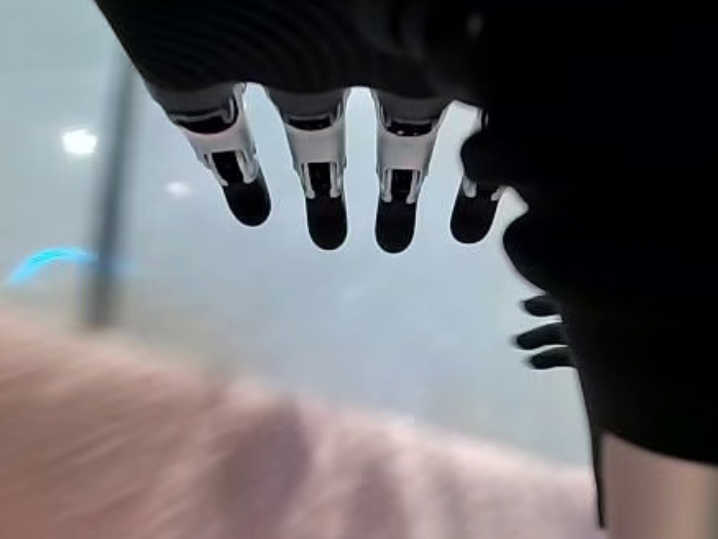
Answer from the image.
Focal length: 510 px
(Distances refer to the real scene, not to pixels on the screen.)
The straight-line distance between the spot at pixel (413, 36) and the spot at pixel (326, 429) is 16.3 cm.
Of the pair the spot at pixel (593, 444) and the spot at pixel (73, 207), the one farther out is the spot at pixel (73, 207).
The distance from the camera to the spot at pixel (7, 43) is 16.2 cm.
In the depth comparison of the spot at pixel (416, 475) and the spot at pixel (89, 525), the closer one is the spot at pixel (89, 525).
The distance separating the spot at pixel (89, 525) and the spot at pixel (7, 43) is roughly 13.9 cm.
In camera coordinates, the spot at pixel (413, 36) has a depth of 6.2 cm.
